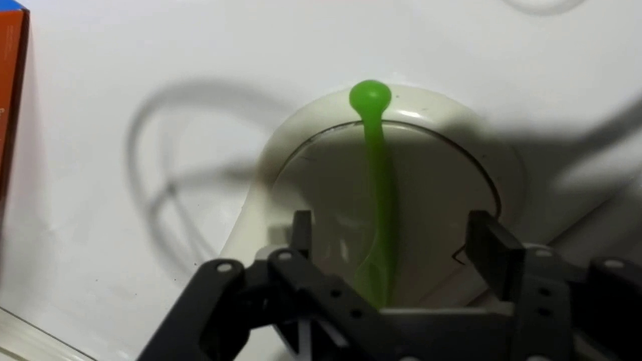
Could you figure out which of the spot at pixel column 522, row 68 and the spot at pixel column 260, row 221 is farther away? -> spot at pixel column 260, row 221
Does the spot at pixel column 96, row 96 sit beyond the 18 inches mark from the camera? Reply YES or NO. -> NO
Is the spot at pixel column 420, row 255 nearer to the point the photo was taken from than the spot at pixel column 476, row 322? Reply YES or NO. -> NO
